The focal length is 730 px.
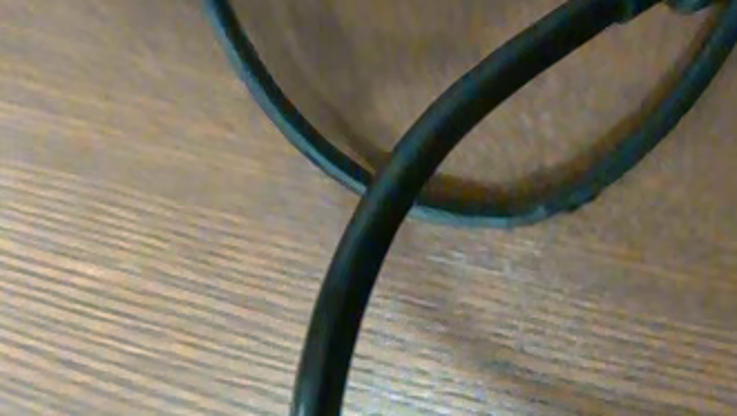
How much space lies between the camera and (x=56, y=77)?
0.16 metres

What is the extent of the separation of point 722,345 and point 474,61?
82mm

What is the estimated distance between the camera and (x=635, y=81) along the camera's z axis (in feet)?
0.52

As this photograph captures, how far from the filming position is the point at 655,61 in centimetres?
15.7

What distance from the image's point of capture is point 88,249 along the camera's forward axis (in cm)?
16.8

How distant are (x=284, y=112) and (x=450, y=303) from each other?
0.06m

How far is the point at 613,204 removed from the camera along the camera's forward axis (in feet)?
0.53

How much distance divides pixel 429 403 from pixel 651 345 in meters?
0.05

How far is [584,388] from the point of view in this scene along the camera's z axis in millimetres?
165

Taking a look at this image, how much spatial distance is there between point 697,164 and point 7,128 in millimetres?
156

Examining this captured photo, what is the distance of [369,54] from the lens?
0.525 ft

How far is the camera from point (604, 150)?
0.16m

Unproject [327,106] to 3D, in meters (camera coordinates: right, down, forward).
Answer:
(-0.010, -0.023, 0.161)

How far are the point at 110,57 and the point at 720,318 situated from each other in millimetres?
147

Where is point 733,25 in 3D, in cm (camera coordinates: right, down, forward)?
(7.4, -3.7, 15.3)

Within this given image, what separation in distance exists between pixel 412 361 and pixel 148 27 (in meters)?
0.10

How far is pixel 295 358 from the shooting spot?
168 millimetres

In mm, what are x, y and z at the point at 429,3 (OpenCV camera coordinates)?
(13, -44, 158)
